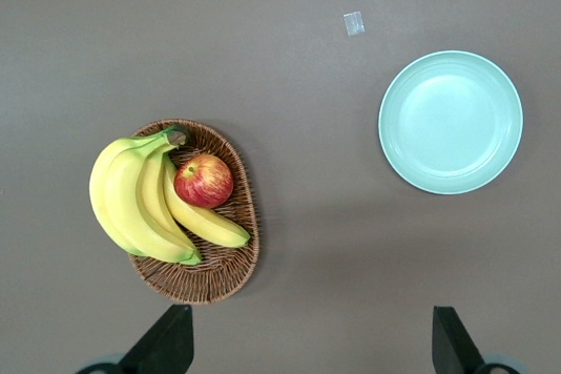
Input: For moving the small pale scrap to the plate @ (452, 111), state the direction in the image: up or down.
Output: Down
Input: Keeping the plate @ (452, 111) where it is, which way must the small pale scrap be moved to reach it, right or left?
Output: Right
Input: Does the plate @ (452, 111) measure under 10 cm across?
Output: No
